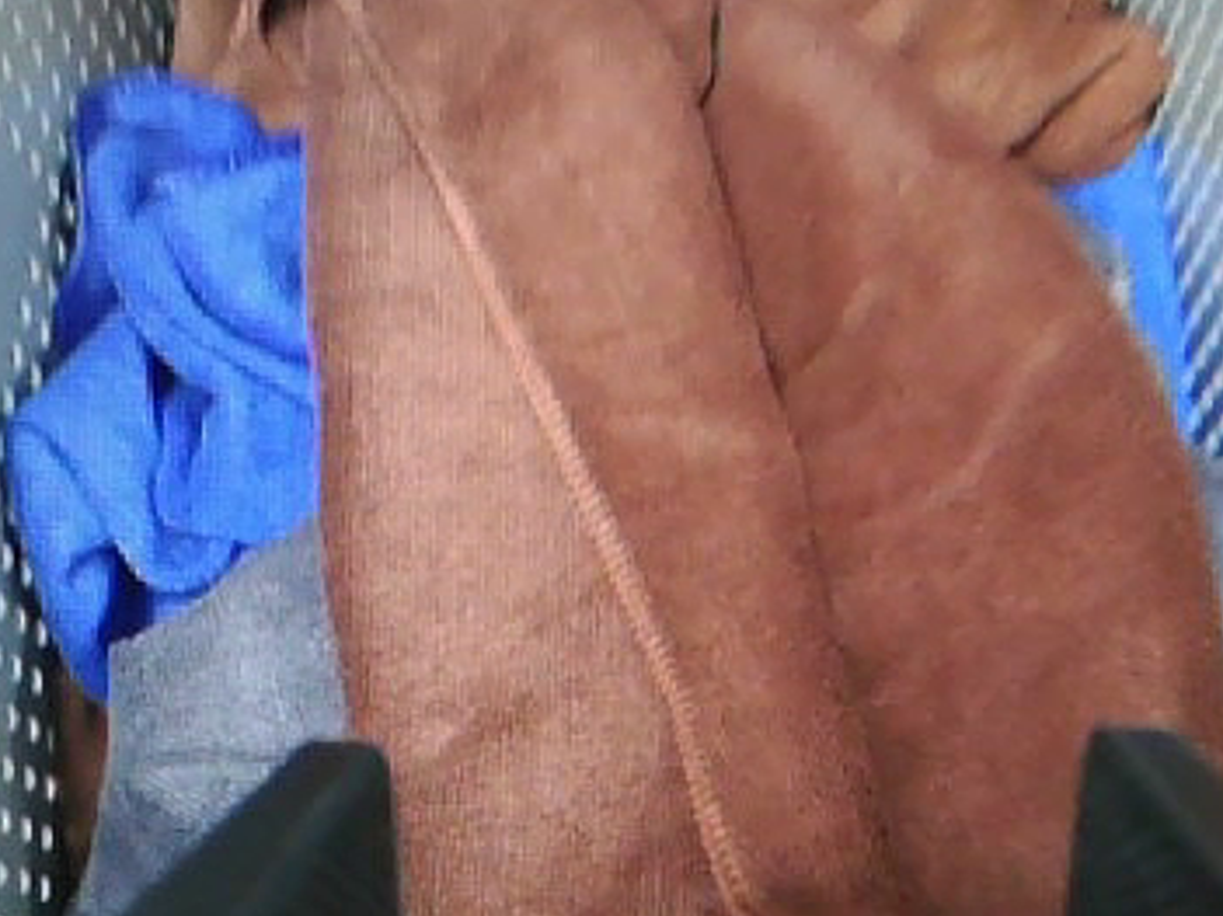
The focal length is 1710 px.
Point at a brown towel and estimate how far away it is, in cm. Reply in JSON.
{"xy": [757, 492], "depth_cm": 32.5}
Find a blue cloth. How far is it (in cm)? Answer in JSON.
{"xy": [162, 451], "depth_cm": 35.1}
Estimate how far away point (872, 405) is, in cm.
34.9
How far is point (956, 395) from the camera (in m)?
0.345
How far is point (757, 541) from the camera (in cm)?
31.8
